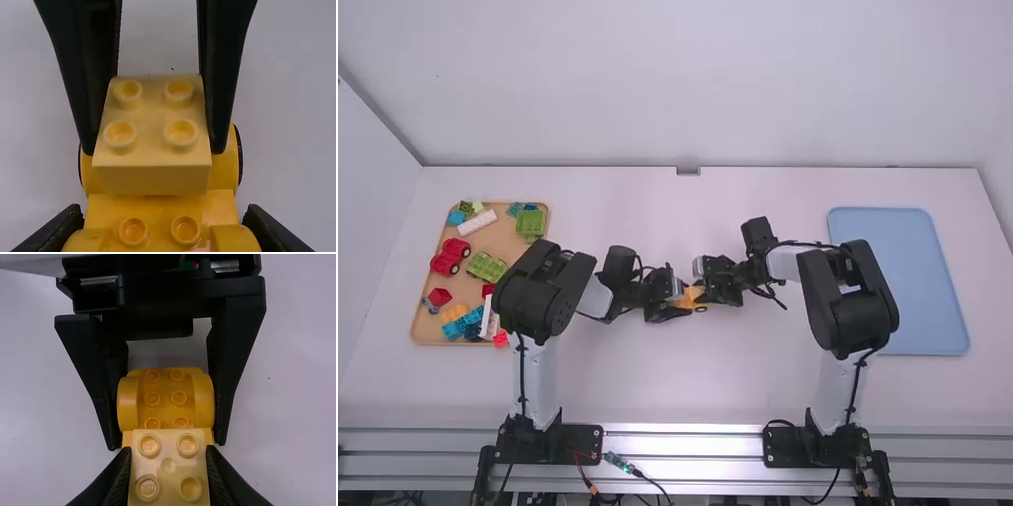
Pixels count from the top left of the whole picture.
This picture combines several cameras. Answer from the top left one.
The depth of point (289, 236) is 3 in.
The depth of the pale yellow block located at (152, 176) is 3 in.
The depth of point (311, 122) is 5 in.
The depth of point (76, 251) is 3 in.
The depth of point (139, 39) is 7 in.
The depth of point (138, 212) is 3 in.
